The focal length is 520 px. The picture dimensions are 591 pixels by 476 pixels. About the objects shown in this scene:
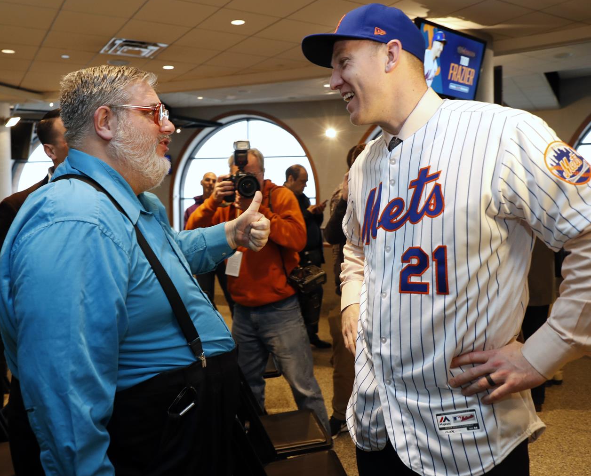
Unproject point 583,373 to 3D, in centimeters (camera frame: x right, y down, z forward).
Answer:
(259, 122, 463)

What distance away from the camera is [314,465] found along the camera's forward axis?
218 cm

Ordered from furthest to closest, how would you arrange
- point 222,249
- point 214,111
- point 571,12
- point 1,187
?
1. point 214,111
2. point 1,187
3. point 571,12
4. point 222,249

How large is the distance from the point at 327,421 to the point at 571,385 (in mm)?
2513

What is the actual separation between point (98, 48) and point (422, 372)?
265 inches

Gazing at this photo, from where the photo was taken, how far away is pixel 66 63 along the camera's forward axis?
744 cm

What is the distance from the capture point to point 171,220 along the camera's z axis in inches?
492

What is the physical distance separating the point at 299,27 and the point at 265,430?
485cm

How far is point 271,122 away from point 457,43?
20.8 feet

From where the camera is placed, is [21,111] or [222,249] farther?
[21,111]

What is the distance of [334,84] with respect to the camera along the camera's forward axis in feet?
4.48

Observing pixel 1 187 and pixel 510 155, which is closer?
pixel 510 155

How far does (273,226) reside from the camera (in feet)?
9.64

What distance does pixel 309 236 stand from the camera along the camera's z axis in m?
5.18

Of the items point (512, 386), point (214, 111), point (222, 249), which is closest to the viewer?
point (512, 386)

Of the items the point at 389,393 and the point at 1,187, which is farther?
the point at 1,187

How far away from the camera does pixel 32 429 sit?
1.22m

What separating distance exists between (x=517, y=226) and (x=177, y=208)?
12.1 m

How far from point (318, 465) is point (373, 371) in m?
1.06

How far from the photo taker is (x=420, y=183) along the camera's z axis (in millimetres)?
1208

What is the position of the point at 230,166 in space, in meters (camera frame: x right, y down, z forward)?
(-0.41, -0.45, 3.22)

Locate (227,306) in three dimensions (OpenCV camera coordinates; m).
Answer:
(-1.16, 1.16, 8.74)

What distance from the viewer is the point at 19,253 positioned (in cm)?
122
